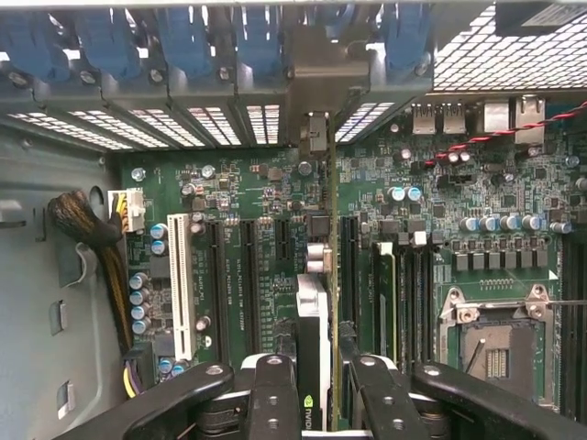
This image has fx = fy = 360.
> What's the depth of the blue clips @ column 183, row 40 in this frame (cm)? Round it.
9
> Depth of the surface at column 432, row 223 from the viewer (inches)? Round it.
9
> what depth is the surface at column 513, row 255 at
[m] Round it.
0.22
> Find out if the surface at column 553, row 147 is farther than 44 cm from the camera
No.
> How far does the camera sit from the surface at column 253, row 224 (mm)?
220
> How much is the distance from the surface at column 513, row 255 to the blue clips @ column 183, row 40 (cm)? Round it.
22
